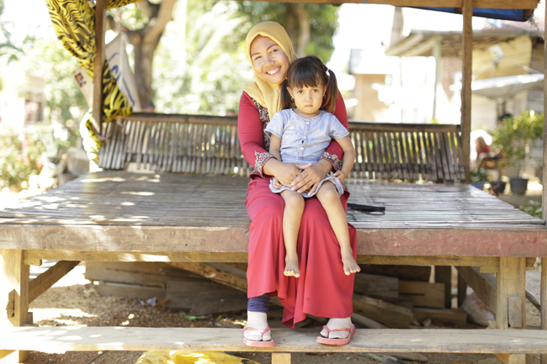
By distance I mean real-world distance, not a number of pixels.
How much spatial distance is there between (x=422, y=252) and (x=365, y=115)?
20.5m

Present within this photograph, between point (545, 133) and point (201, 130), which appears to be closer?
point (545, 133)

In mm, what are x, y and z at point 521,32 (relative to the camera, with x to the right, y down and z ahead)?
(4956, -2996, 9094)

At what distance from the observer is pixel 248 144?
2547 millimetres

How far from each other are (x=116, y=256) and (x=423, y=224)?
1.72 m

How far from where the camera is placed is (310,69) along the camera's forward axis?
2.23m

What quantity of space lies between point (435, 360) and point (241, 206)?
5.22ft

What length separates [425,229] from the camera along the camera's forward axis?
2260mm

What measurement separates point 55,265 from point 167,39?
15.3 m

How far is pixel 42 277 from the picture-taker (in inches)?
112

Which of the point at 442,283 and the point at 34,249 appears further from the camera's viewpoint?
the point at 442,283

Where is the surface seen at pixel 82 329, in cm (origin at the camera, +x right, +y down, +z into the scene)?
(-94, 72, 224)

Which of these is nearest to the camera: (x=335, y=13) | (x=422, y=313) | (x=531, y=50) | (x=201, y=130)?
(x=422, y=313)

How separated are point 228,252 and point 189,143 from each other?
6.50 ft

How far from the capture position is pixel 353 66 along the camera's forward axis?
70.1 feet

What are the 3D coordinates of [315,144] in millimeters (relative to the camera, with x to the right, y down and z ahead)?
(223, -202, 2430)

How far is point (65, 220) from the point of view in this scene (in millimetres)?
2375

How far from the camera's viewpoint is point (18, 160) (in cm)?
884

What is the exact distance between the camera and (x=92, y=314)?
350 cm

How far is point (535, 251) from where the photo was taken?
224 cm

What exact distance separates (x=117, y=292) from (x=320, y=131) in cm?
253

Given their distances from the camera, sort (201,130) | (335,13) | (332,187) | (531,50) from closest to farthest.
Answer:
1. (332,187)
2. (201,130)
3. (531,50)
4. (335,13)

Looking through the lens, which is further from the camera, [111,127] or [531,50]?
[531,50]
